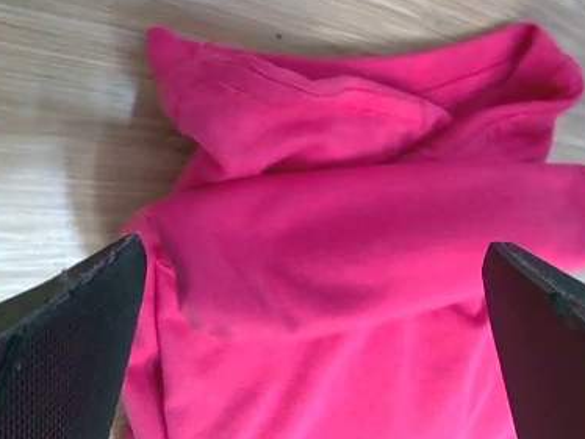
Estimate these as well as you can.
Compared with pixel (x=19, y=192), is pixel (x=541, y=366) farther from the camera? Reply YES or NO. NO
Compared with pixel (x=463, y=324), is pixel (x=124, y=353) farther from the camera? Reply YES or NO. NO
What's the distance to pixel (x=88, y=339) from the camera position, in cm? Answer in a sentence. Pixel (x=88, y=339) sits 11.5 cm from the camera.
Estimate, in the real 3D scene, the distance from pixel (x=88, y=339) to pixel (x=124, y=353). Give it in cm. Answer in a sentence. The real-world distance between pixel (x=88, y=339) and pixel (x=124, y=353) is approximately 2.2 cm.
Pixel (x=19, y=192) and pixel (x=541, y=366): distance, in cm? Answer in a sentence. The distance separating pixel (x=19, y=192) and pixel (x=541, y=366) is roughly 13.8 cm.
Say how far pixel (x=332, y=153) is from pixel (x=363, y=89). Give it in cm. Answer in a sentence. As the crow flies, pixel (x=332, y=153) to pixel (x=363, y=89) is 2.3 cm.
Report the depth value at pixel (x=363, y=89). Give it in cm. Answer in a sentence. From where the picture was taken, pixel (x=363, y=89) is about 19.5 cm away.
